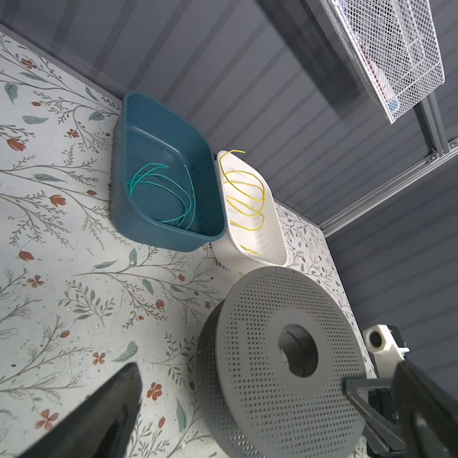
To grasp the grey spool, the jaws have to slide right.
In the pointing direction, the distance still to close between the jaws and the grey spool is 13 centimetres.
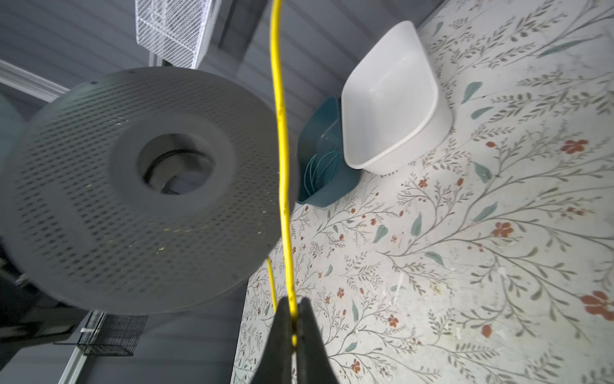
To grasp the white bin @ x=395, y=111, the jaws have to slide right.
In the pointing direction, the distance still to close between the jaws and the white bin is 36 centimetres.
